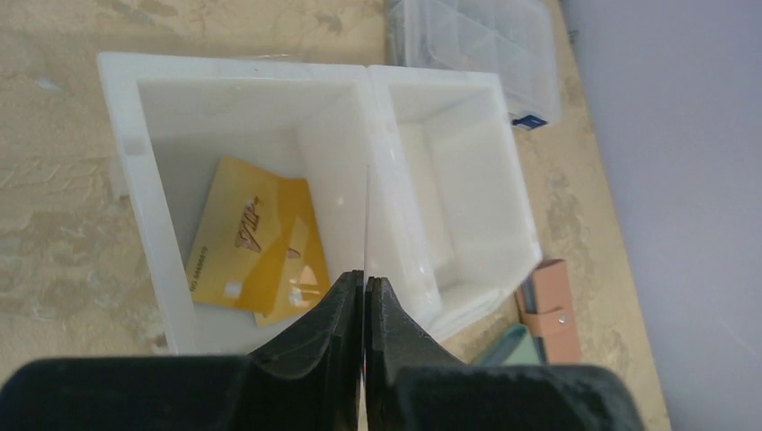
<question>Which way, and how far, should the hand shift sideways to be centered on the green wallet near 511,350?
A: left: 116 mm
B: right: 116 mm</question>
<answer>B</answer>
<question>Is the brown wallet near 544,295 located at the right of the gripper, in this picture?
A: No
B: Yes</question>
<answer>B</answer>
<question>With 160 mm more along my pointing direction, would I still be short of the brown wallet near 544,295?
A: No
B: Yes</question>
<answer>A</answer>
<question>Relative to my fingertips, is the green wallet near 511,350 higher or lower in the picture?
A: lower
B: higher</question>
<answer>A</answer>
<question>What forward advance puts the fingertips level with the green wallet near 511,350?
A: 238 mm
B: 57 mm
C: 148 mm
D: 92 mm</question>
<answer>B</answer>
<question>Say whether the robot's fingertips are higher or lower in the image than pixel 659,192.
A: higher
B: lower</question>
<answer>B</answer>
